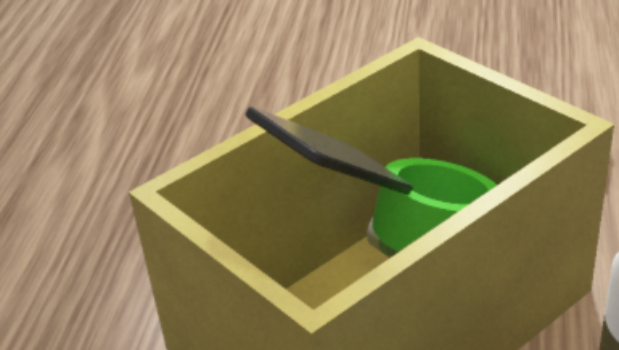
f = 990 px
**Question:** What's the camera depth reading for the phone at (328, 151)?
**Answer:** 26.9 inches

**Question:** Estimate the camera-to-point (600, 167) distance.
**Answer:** 29.5 inches

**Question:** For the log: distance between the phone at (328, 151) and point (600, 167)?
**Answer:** 8.6 inches

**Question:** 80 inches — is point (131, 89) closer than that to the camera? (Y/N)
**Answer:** Y

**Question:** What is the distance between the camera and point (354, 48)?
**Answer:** 47.0 inches

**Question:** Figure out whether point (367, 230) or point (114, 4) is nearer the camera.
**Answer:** Point (367, 230)

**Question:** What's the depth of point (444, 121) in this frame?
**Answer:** 33.9 inches

